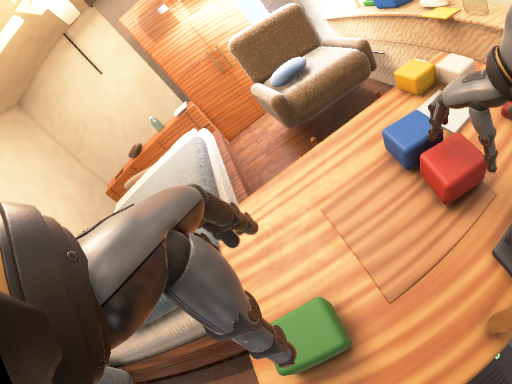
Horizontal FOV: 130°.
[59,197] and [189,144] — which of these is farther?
[59,197]

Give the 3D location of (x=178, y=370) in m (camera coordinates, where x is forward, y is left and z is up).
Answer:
(1.078, 0.503, -1.159)

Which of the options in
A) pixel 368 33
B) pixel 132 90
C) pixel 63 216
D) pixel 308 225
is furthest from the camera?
pixel 132 90

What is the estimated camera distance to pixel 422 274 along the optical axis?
0.854 ft

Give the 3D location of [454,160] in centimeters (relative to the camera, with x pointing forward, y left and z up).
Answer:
(26.5, -32.5, 5.2)

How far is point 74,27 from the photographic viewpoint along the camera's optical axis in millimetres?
1928

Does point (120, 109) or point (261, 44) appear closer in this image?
point (261, 44)

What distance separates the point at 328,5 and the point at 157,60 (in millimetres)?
2432

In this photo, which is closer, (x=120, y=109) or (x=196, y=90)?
(x=196, y=90)

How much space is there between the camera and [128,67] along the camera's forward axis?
8.693 feet

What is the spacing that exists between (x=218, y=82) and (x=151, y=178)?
1.347m

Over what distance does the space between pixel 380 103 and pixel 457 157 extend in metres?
0.331

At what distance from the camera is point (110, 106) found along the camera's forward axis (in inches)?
113.28

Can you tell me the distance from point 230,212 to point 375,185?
0.353 metres

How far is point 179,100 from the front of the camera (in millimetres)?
3216

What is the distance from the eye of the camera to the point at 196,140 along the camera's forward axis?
180.6 cm

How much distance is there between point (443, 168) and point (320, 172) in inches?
11.24

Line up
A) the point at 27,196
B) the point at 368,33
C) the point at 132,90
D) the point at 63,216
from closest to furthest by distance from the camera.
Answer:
the point at 368,33 < the point at 27,196 < the point at 63,216 < the point at 132,90

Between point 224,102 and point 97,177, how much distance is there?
2.815m

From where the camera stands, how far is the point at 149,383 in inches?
47.81

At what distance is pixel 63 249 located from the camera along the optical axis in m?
0.041

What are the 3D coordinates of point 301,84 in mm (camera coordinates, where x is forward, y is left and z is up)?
(1516, -337, 797)

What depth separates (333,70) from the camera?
145.4 centimetres
